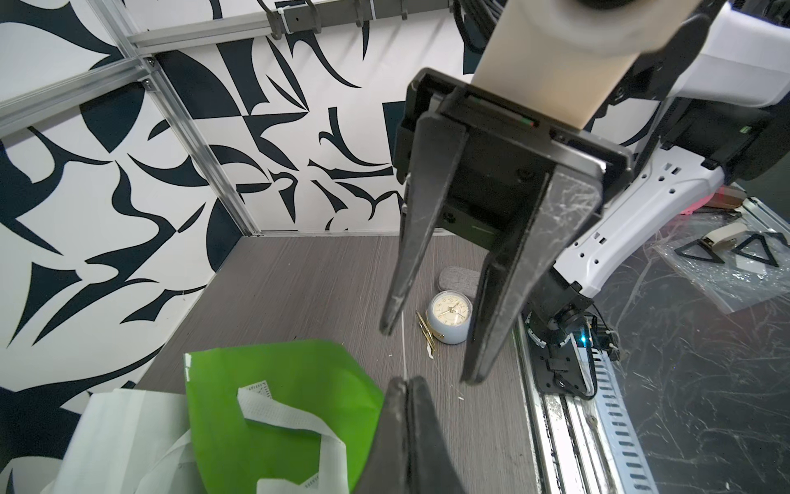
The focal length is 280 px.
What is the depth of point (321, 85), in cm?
57.2
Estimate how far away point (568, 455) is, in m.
0.376
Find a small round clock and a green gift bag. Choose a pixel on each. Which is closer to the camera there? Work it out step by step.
Small round clock: at (448, 311), depth ≈ 49.7 cm
Green gift bag: at (317, 379), depth ≈ 33.5 cm
Comparison: 33.5 < 49.7
Answer: green gift bag
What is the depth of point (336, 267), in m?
0.679
